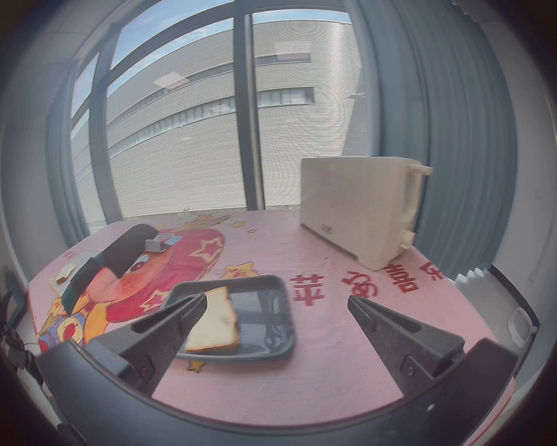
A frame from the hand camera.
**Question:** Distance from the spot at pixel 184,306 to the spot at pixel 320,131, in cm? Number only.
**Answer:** 82.5

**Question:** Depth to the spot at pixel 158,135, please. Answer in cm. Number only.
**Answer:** 73.8

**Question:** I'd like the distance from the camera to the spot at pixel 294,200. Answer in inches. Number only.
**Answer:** 32.4

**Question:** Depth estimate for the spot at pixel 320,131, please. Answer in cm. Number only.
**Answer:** 66.7

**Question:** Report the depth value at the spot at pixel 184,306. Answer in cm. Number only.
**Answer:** 7.4

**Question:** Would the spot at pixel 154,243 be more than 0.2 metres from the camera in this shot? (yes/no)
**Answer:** yes

